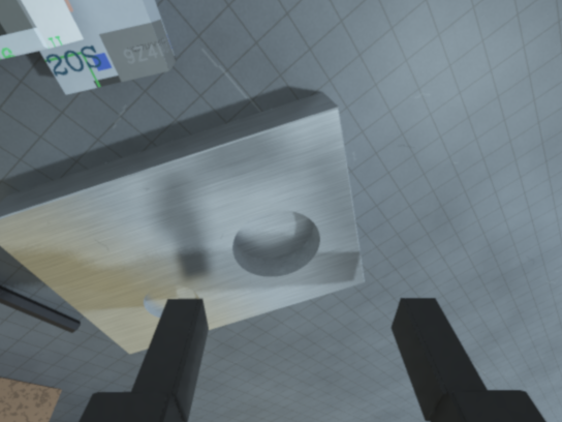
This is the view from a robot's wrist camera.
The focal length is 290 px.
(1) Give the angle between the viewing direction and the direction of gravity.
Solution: 37 deg.
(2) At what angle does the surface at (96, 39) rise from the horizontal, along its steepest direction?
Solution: 0 deg.
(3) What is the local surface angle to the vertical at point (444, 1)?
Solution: 90 deg.
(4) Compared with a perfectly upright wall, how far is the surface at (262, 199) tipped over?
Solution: 90 deg.
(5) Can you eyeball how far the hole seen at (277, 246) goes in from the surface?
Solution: 1.2 centimeters.
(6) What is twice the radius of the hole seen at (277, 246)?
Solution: 3.9 centimeters.
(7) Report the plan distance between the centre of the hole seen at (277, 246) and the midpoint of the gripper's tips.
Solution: 2.2 centimeters.
